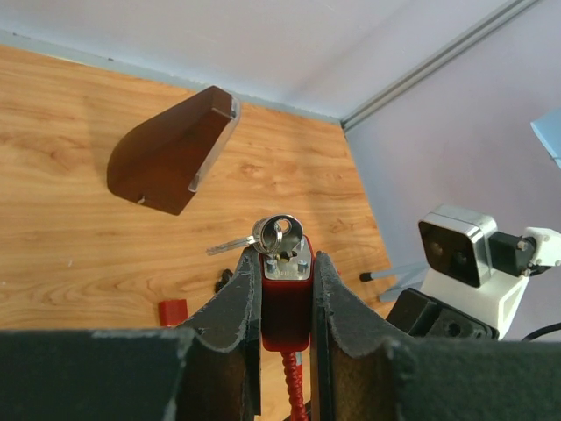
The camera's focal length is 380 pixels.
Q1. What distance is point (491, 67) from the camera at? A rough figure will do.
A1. ~786 millimeters.

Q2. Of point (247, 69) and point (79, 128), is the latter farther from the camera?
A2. No.

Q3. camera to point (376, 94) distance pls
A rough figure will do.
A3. ~957 millimeters.

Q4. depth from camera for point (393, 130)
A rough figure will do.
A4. ~953 millimeters.

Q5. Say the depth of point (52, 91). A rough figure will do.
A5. ~510 millimeters.

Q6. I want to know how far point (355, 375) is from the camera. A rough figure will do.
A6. ~47 millimeters.

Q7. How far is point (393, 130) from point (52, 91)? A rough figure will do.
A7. ~738 millimeters.

